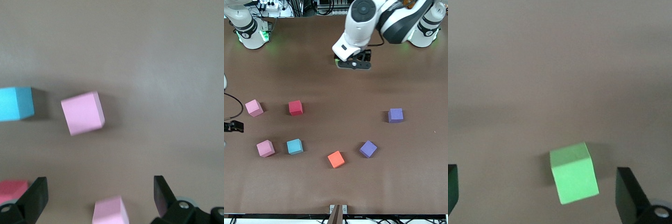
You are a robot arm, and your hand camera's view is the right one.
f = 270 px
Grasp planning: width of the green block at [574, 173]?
6.1 cm
